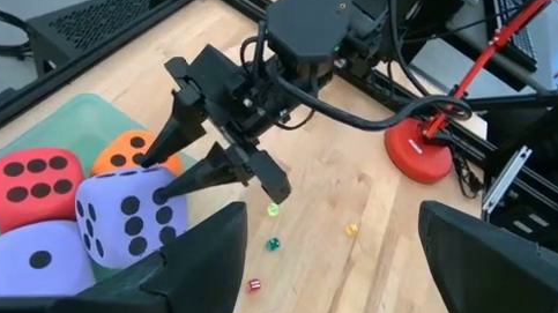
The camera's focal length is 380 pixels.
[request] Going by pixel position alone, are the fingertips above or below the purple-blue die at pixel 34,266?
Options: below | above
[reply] above
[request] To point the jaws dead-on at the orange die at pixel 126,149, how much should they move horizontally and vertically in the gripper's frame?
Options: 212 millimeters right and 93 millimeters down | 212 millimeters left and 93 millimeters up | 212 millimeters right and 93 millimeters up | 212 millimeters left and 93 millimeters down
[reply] 212 millimeters left and 93 millimeters down
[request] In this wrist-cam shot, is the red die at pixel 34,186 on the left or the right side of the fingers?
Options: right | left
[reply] left
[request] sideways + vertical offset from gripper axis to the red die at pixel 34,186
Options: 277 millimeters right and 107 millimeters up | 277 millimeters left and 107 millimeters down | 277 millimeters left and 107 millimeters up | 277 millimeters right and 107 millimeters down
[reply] 277 millimeters left and 107 millimeters down
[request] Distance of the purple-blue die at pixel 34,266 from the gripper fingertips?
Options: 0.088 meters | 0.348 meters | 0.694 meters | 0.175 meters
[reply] 0.348 meters
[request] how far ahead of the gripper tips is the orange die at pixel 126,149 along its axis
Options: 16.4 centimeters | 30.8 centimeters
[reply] 30.8 centimeters
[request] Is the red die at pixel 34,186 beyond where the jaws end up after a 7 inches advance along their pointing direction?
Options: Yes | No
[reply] Yes
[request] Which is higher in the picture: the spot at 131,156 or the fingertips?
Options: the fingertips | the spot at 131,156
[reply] the spot at 131,156
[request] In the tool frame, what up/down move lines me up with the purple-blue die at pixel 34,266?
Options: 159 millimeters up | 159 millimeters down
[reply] 159 millimeters down
